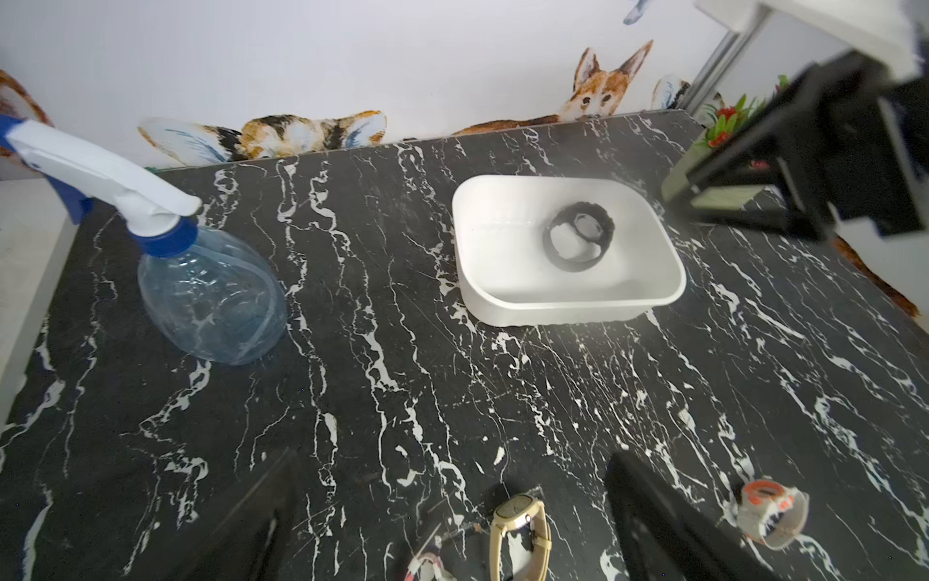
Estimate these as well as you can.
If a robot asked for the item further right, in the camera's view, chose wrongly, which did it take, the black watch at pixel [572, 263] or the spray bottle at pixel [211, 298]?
the spray bottle
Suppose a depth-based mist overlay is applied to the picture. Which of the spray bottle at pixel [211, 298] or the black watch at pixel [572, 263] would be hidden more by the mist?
the black watch
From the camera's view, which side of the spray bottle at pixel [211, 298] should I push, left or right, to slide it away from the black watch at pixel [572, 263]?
right
